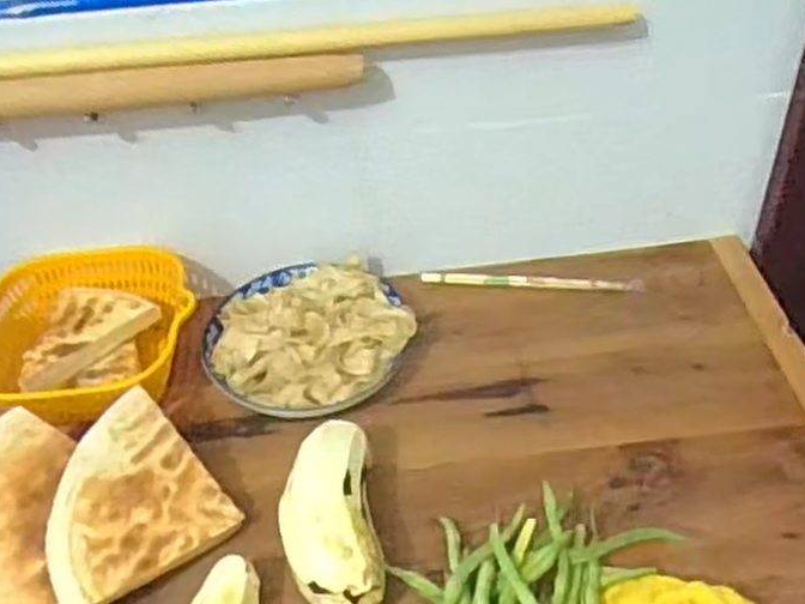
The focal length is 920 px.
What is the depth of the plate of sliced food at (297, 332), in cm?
80.7
